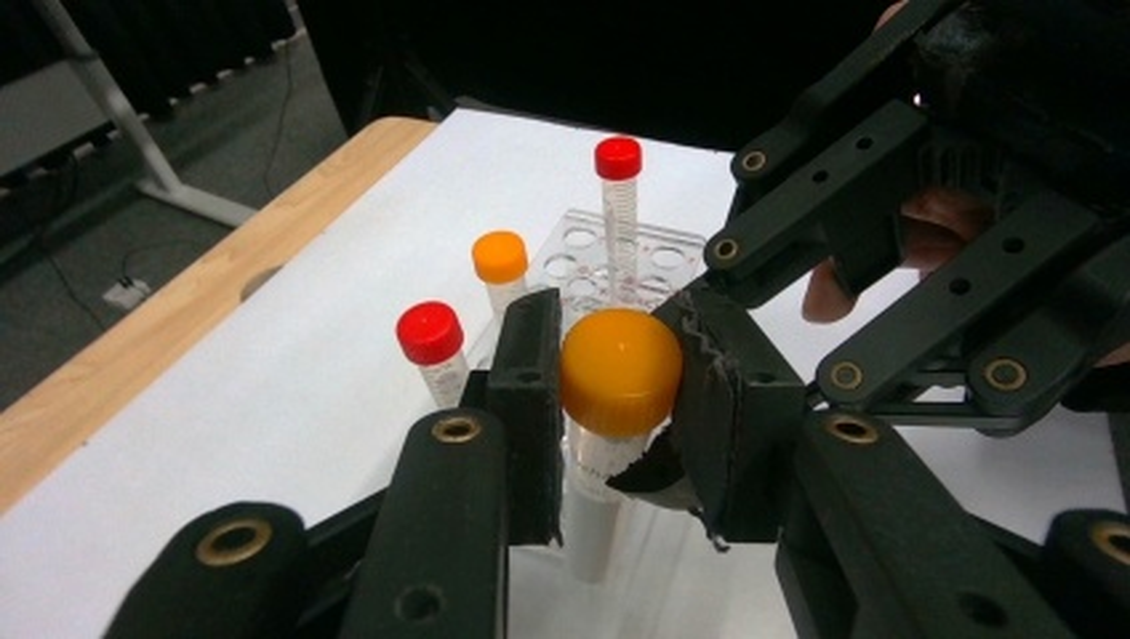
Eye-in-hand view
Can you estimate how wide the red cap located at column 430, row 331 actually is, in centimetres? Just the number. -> 1.9
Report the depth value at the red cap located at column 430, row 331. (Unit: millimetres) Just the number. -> 190
